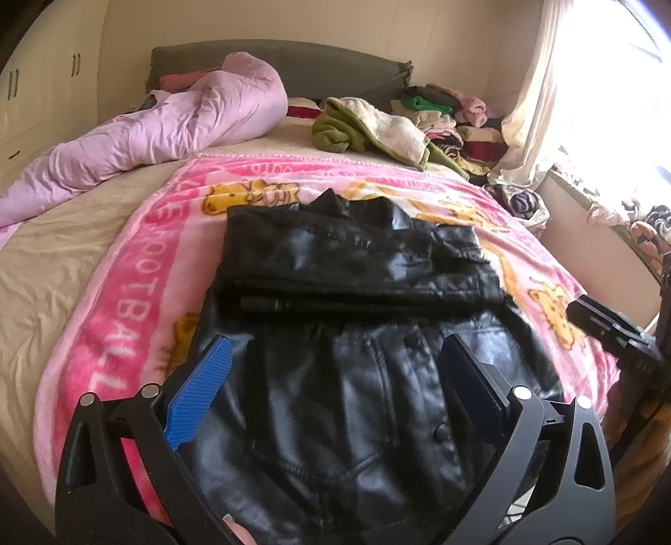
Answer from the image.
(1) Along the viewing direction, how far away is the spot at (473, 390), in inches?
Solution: 3.0in
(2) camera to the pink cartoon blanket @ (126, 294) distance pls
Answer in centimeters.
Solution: 25.0cm
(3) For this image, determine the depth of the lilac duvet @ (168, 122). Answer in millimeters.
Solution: 592mm
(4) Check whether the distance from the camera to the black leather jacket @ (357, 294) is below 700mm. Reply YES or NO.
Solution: YES
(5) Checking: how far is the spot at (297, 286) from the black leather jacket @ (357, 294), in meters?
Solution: 0.067m
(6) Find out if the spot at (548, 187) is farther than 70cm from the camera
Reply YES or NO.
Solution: YES
